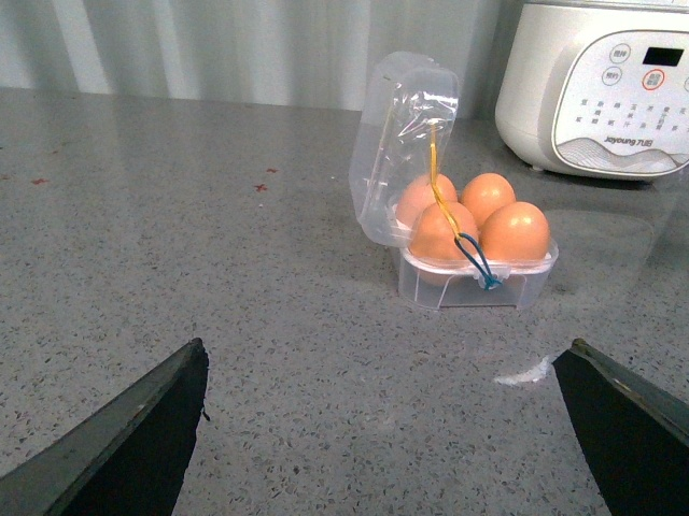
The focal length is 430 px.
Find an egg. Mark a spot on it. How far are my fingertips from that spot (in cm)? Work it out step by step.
Where the fingertips would meet: pixel (381, 355), depth ≈ 10.2 cm
Egg: pixel (515, 233), depth ≈ 25.3 cm
Ahead = object depth - fingertip depth = 25.3 - 10.2 = 15.1 cm
Right of the fingertips ≈ 9.2 cm
Down from the fingertips ≈ -4.0 cm
Distance = √(ahead² + right² + down²) = √(15.1² + 9.2² + (-4.0)²) = 18.1 cm
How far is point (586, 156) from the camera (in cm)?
43.9
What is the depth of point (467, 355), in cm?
23.9
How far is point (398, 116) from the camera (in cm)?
23.9
